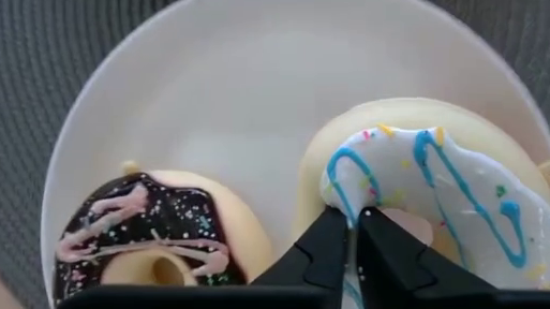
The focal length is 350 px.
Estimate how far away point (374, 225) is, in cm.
8.7
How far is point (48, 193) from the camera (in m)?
0.13
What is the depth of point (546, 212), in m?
0.10
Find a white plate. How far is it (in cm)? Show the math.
Pixel: (210, 97)
Edge pixels: (45, 186), (482, 41)
Apparent size = √((482 - 45)² + (186 - 41)²) = 460 px
Actual size ≈ 16.9 cm
Distance = focal length · actual size / apparent size = 350 · 16.9 / 460 = 12.9 cm
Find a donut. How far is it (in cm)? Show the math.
Pixel: (162, 230)
Edge pixels: (62, 236), (254, 215)
Apparent size = √((254 - 62)² + (236 - 215)²) = 193 px
Actual size ≈ 6.8 cm
Distance = focal length · actual size / apparent size = 350 · 6.8 / 193 = 12.3 cm
